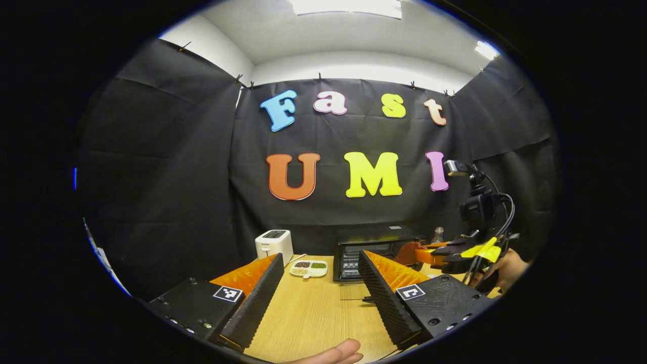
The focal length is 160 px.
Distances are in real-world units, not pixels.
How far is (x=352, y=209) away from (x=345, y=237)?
343mm

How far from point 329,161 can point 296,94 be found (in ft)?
1.995

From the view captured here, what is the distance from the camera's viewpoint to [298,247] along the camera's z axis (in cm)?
83.7

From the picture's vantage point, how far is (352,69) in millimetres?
1003

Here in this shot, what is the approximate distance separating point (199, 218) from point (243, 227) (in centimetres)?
30.6

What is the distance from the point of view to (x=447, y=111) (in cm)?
81.7

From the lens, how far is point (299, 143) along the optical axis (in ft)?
3.039

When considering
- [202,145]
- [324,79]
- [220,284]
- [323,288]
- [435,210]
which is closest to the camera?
[220,284]

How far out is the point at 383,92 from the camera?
0.954m

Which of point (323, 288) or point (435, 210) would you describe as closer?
point (323, 288)

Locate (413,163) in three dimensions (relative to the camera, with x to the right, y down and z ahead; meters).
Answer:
(0.569, -0.150, 0.873)

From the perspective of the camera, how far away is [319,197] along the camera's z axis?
873 mm

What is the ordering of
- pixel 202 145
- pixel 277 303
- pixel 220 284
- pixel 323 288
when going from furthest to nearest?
pixel 202 145 → pixel 323 288 → pixel 277 303 → pixel 220 284

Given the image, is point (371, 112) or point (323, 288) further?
point (371, 112)

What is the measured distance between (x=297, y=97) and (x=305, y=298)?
123.5 cm

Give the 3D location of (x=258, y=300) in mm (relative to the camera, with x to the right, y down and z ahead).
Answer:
(-39, 80, 69)

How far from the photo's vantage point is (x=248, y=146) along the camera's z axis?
2.902ft

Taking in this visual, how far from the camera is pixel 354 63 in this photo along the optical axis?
3.319 ft

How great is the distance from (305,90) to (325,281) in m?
1.264

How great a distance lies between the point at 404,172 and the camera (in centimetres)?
87.6

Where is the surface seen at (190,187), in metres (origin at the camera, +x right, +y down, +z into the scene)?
(-0.630, 0.015, 0.593)

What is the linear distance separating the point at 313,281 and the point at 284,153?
766mm

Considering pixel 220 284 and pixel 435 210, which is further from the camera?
pixel 435 210
